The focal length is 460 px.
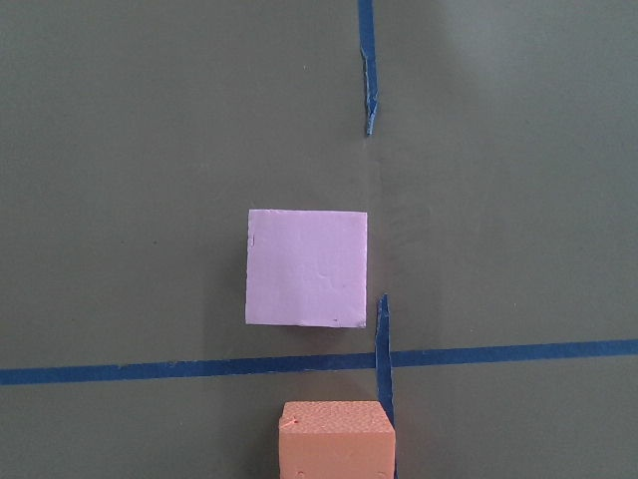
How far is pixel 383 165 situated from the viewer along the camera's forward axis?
305 mm

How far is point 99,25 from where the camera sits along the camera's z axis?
30.9 cm

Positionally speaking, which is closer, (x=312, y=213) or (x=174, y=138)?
(x=312, y=213)

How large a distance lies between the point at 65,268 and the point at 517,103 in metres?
0.316

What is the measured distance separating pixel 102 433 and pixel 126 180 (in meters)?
0.161

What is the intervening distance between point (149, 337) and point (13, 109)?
0.176 metres

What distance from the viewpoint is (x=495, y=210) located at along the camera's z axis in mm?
304

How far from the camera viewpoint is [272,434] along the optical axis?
29.1 cm

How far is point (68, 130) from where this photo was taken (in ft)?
0.996

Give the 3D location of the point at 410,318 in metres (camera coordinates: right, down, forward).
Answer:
(0.059, 0.050, 0.298)

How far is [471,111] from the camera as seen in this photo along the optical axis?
12.15 inches

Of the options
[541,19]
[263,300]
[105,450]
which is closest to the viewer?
[263,300]

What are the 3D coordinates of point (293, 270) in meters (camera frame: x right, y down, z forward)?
(-0.013, 0.015, 0.239)

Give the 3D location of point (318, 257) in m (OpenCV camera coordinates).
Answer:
(0.000, 0.009, 0.240)

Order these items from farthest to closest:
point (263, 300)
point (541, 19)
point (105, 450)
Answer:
point (541, 19)
point (105, 450)
point (263, 300)

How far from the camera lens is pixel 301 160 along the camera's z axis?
305mm

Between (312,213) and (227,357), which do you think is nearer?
(312,213)

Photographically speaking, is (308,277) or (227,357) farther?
(227,357)

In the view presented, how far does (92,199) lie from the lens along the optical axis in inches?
11.84

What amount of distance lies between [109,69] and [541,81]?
0.289 metres

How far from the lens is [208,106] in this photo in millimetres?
307

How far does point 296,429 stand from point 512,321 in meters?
0.156

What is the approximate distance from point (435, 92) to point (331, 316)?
17.1cm
